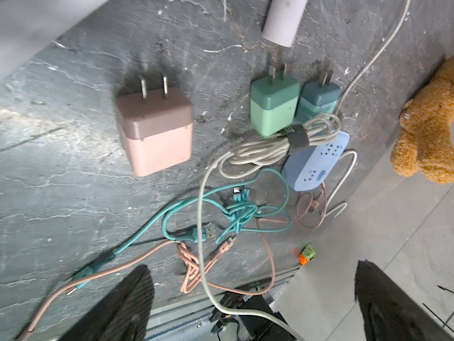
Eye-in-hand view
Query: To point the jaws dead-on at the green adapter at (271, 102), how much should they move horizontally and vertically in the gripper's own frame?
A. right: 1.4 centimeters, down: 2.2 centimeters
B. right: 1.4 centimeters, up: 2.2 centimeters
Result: B
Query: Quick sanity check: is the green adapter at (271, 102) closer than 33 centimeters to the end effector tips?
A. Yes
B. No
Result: A
